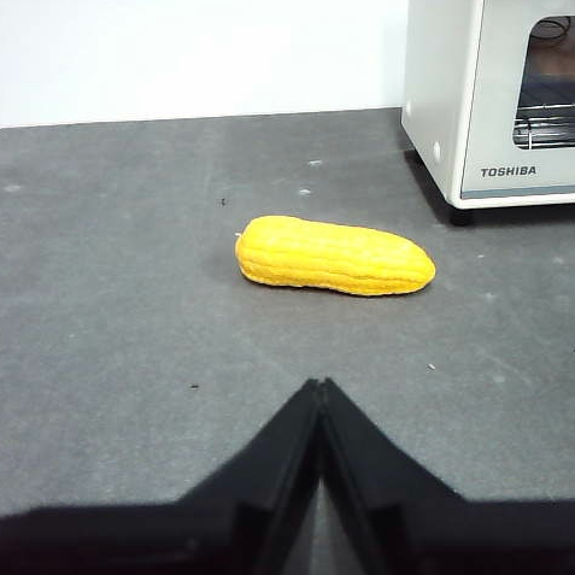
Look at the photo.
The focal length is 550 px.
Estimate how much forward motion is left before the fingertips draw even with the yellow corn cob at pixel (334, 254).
~9.2 inches
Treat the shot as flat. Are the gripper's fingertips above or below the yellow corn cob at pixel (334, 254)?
below
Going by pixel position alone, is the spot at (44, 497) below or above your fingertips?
below
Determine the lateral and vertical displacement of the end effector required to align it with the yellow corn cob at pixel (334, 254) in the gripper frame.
0.4 inches right, 1.3 inches down
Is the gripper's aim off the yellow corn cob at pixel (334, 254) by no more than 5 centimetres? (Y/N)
Y
